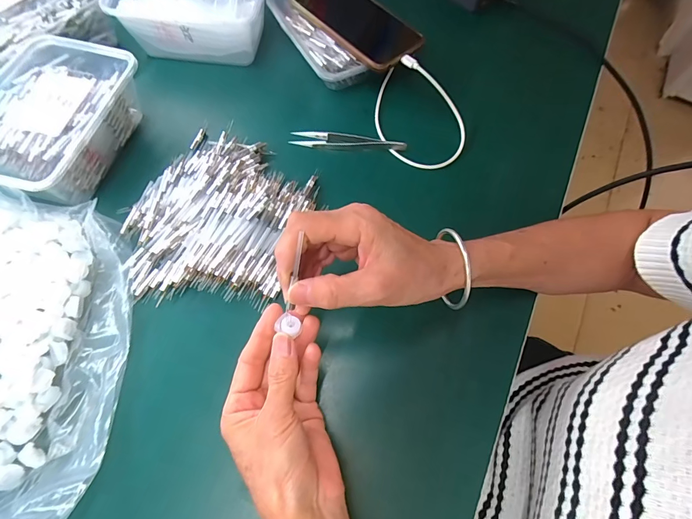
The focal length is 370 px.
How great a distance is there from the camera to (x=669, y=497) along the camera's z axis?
19.2cm

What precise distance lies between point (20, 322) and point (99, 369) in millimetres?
75

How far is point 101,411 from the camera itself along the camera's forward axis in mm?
287

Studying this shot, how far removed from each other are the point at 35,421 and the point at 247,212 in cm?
23.3

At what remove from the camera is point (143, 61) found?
0.468 m

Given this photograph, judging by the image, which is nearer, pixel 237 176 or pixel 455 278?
pixel 455 278

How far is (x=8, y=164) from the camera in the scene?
325mm

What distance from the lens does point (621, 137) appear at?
143.7 cm

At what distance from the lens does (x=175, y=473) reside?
0.282 m

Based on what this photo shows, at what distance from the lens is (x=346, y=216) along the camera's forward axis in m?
0.229

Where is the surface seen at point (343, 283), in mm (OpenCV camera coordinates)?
(-2, 15, 233)

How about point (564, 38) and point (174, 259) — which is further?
point (564, 38)

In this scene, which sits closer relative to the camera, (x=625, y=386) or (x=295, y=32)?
(x=625, y=386)

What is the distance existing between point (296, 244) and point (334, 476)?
0.499 feet

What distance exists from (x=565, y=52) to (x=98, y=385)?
2.140 feet

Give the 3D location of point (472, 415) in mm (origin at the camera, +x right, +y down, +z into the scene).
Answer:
(105, 129, 306)

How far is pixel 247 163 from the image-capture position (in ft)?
1.259

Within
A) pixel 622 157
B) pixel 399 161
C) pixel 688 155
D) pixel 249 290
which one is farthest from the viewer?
pixel 688 155

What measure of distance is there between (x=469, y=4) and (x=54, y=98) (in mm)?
523

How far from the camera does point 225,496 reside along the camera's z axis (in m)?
0.278

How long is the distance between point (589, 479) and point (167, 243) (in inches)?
14.45

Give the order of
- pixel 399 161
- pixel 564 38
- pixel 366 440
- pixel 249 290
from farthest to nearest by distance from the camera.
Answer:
1. pixel 564 38
2. pixel 399 161
3. pixel 249 290
4. pixel 366 440

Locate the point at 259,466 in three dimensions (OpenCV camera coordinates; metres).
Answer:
(-0.052, 0.124, 0.220)
